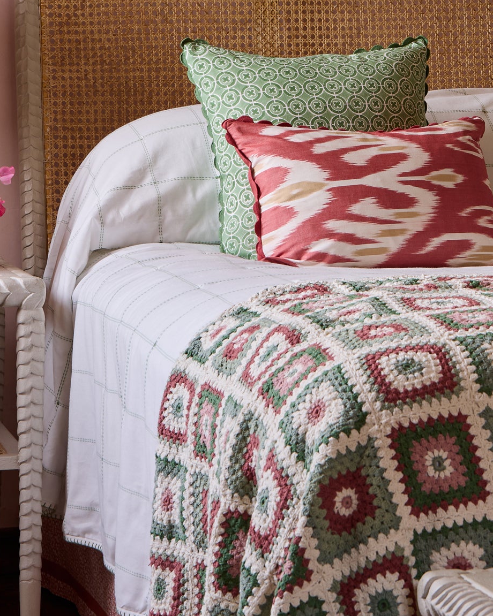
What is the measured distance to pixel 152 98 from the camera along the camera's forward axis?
310 centimetres

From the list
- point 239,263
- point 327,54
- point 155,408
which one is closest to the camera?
point 155,408

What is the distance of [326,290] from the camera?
1944 mm

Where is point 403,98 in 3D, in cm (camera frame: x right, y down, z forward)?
(30, -40, 272)

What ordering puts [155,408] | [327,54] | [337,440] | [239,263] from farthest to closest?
[327,54]
[239,263]
[155,408]
[337,440]

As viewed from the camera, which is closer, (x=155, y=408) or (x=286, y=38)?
(x=155, y=408)

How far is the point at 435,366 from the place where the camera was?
60.3 inches

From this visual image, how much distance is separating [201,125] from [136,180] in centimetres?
18

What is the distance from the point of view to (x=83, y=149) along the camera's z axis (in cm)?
306

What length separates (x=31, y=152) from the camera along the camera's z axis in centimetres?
302

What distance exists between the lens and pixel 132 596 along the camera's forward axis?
214cm

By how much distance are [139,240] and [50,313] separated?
0.25 meters

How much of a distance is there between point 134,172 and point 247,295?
2.48 ft

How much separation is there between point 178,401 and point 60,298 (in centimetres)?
85

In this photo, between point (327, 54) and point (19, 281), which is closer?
point (19, 281)

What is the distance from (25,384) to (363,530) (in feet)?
3.72

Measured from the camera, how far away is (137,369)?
2156 millimetres

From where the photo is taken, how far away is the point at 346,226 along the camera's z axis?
2.43 m

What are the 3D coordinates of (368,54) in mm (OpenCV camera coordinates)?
(240, -498, 2774)

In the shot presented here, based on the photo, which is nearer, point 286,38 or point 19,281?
point 19,281

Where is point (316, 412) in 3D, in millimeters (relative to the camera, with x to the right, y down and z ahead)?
(76, 113, 1507)

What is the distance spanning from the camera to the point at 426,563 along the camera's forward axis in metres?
1.46

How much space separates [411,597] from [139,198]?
1.40 metres
